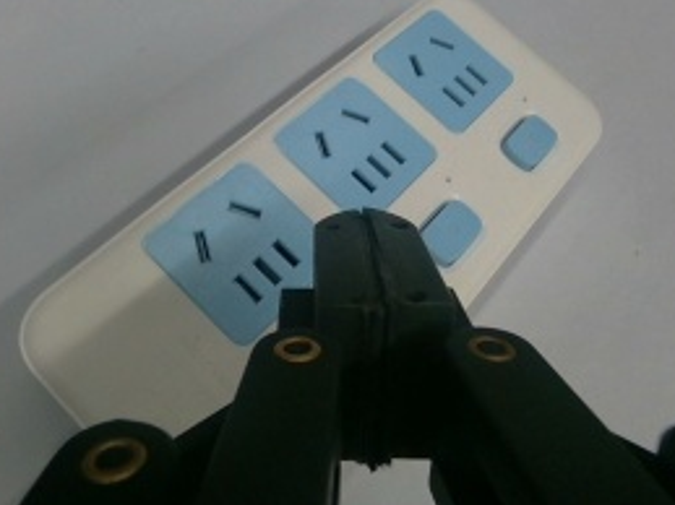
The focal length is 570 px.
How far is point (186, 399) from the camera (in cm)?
11.8
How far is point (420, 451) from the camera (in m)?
0.080
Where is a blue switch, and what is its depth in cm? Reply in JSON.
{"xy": [452, 232], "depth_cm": 14.6}
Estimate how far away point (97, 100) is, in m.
0.173
